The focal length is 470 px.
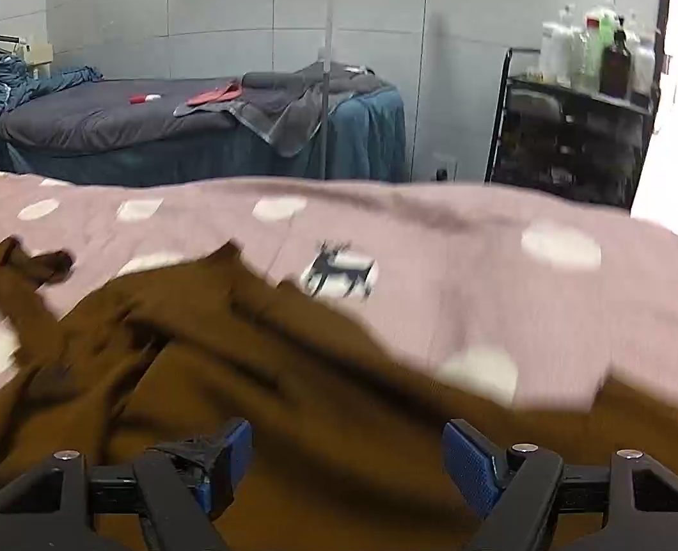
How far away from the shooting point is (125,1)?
1.846 m

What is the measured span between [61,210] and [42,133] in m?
0.979

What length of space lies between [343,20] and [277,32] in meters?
0.275

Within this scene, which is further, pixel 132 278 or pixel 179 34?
pixel 179 34

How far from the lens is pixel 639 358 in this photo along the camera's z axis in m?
0.247

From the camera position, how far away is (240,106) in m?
1.004

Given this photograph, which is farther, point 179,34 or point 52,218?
point 179,34

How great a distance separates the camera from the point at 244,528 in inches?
8.00

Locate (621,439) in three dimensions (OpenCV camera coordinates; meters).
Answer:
(0.130, 0.073, 0.183)

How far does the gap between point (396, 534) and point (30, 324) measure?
0.340 m

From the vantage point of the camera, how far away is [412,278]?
0.415 m

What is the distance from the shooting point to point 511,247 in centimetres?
38.1

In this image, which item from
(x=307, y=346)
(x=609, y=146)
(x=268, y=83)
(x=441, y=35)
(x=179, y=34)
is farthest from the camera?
(x=179, y=34)

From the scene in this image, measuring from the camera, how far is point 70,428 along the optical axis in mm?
242

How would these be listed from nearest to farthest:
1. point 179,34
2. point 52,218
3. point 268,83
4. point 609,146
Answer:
1. point 52,218
2. point 609,146
3. point 268,83
4. point 179,34

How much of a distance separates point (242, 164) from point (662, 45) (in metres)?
1.198

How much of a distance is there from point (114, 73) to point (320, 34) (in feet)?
3.854

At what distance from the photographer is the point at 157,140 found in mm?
1121

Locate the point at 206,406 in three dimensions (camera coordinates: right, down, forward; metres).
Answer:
(-0.080, 0.077, 0.271)

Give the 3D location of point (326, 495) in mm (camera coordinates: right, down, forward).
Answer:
(-6, 104, 212)

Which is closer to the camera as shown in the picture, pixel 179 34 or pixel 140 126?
pixel 140 126

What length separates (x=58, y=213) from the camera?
62.3cm

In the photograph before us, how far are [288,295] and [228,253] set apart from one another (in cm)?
10.7
